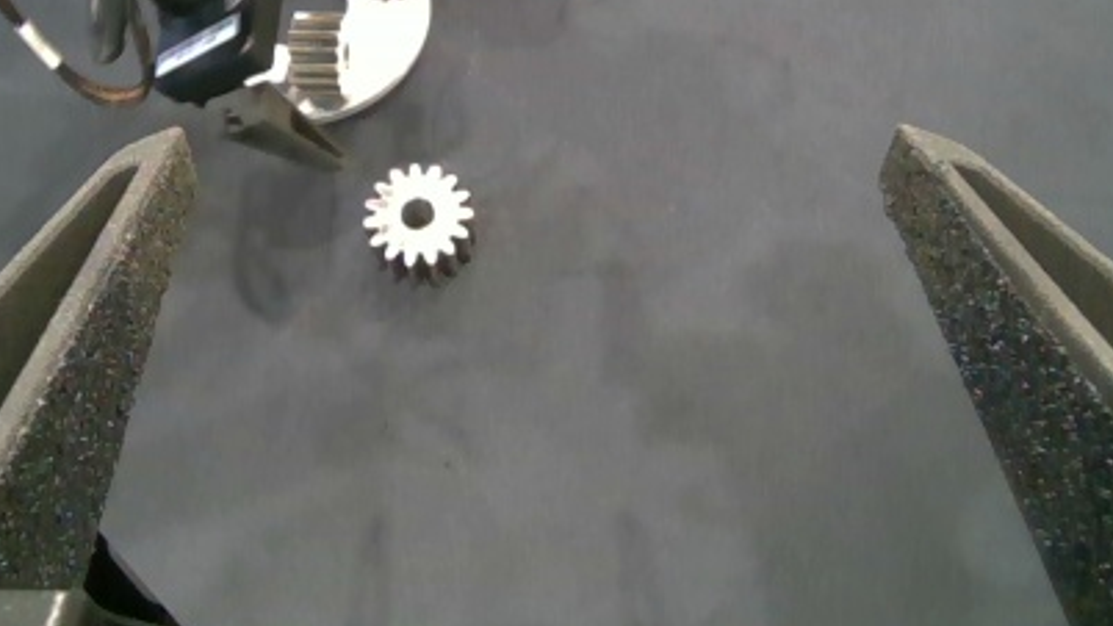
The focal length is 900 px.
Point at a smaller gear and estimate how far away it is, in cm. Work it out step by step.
Pixel: (422, 214)
Endpoints: (419, 167), (419, 278)
Size in pixels = 278 − 167 = 111 px
Physical size ≈ 5.3 cm
Depth = focal length × physical size ÷ size in pixels = 900 × 5.3 ÷ 111 = 43.0 cm
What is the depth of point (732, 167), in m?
0.44
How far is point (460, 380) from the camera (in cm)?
41.1
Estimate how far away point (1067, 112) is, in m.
0.44
